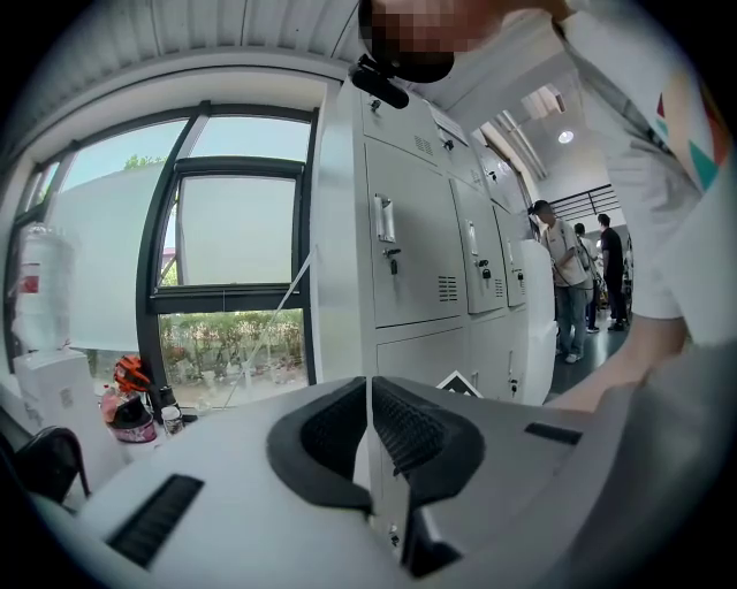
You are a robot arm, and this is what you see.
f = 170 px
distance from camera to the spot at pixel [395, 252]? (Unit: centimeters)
Roughly 30.3 cm.
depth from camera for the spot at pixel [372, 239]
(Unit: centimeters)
Roughly 31.2 cm.
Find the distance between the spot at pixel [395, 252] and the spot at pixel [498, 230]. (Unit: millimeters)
Roughly 558 mm.
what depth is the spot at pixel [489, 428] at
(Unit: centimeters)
Roughly 4.3 cm.
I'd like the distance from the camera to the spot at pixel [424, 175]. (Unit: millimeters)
Roughly 398 mm.
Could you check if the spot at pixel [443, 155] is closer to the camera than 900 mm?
Yes.
